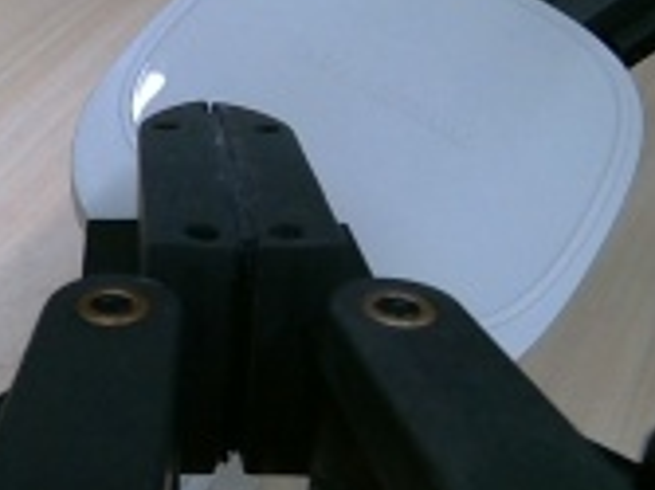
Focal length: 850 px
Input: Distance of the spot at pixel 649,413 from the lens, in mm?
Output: That's 256 mm.
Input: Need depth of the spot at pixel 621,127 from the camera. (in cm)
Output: Close to 12.8 cm.
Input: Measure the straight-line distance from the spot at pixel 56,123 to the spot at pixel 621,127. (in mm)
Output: I'd say 182 mm.
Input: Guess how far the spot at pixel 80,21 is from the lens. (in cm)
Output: I'd estimate 28.3 cm.
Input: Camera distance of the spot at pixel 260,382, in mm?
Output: Roughly 85 mm.
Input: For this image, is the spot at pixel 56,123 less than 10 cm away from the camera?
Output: nope
